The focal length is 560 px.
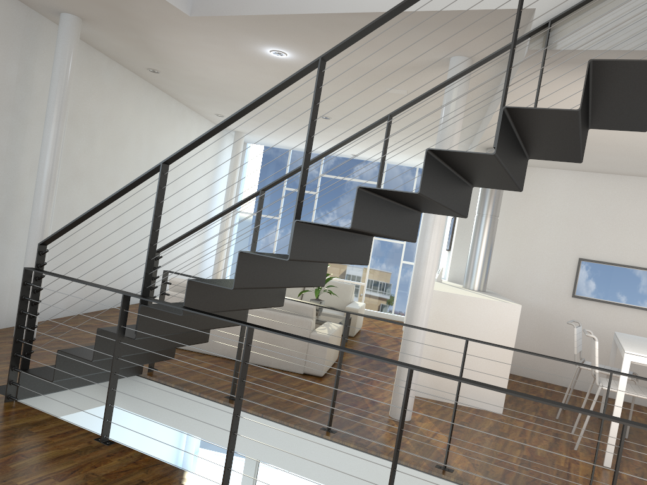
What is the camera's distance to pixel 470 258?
5342mm

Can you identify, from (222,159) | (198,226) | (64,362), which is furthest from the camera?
(222,159)

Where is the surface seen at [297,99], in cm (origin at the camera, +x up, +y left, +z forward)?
(156, 25, 552)

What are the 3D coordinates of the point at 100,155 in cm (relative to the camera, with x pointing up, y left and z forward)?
(95, 209, 523)

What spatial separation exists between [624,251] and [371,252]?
3.97 metres

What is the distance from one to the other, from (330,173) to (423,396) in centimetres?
523

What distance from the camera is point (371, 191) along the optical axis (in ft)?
7.37

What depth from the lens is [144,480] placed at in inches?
90.9

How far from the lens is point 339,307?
7.04 meters

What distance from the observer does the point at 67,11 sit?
4019 millimetres

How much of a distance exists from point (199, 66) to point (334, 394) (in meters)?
3.19

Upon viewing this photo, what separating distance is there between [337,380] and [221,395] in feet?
2.74

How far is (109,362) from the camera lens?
3.15 metres

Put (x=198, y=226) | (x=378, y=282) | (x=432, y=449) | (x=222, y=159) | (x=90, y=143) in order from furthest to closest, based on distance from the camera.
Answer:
(x=378, y=282)
(x=222, y=159)
(x=90, y=143)
(x=198, y=226)
(x=432, y=449)

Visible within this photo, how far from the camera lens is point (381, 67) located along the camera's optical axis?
411 centimetres

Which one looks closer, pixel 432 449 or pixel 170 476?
pixel 170 476

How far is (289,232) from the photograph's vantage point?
9.08 meters

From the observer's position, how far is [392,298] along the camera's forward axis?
8824 mm

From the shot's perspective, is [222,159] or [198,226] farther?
[222,159]

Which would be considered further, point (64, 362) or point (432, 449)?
point (432, 449)

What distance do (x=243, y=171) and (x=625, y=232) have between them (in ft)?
18.9

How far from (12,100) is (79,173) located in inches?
39.8

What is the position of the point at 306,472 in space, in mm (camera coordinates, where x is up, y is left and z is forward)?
(-1242, 96, 3225)
